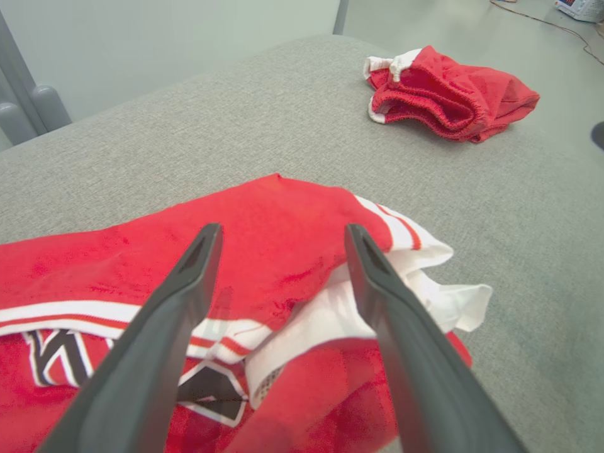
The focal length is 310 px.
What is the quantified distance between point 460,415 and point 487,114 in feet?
1.023

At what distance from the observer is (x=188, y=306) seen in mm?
77

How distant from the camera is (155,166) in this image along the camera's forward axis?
0.220 m

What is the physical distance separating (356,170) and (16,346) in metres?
0.246

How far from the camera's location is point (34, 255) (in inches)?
6.11

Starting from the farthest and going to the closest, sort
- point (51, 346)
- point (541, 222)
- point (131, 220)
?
point (541, 222) > point (131, 220) > point (51, 346)

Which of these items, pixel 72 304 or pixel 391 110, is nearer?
pixel 72 304

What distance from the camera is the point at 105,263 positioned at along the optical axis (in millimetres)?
161

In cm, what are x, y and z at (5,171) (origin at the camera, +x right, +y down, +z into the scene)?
(-19.7, -3.7, 18.1)

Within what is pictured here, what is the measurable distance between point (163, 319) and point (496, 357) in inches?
7.91

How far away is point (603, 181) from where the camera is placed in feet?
1.126

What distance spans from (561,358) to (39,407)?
29.5cm

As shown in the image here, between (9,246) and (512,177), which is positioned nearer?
(9,246)

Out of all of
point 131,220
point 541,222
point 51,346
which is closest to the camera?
point 51,346

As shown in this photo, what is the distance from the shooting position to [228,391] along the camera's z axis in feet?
0.439

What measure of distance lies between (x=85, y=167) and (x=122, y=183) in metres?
0.031

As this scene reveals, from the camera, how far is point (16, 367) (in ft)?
0.422

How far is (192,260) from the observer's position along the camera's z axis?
8.8cm

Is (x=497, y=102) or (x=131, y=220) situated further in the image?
(x=497, y=102)

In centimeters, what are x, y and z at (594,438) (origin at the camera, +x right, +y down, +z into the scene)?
(17.3, 12.5, 18.6)

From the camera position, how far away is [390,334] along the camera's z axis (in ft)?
0.251

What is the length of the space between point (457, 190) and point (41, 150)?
12.89 inches

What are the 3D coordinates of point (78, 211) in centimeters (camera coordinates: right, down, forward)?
(-14.1, -0.9, 18.2)
